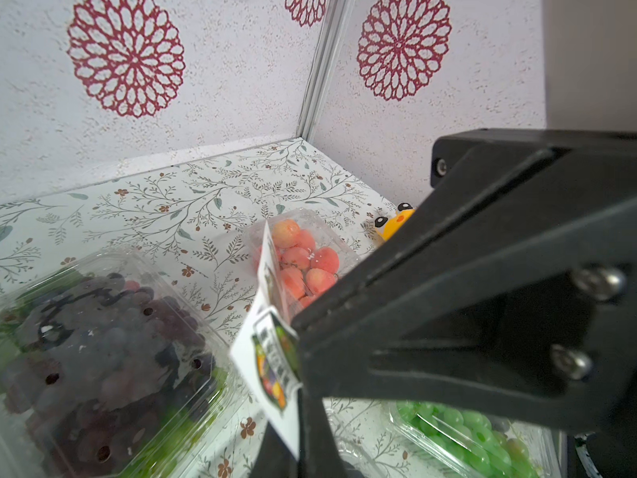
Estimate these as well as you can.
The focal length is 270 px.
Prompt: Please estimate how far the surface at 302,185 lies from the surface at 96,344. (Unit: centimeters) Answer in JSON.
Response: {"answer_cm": 45.8}

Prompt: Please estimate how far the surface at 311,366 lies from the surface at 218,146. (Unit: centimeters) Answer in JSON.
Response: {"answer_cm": 63.3}

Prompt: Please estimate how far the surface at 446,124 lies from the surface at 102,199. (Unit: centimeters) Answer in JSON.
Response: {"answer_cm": 66.1}

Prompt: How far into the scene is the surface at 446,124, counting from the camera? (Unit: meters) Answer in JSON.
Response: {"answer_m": 0.587}

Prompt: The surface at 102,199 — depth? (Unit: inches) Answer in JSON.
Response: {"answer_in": 15.7}

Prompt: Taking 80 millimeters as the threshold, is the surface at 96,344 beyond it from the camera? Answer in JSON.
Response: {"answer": true}

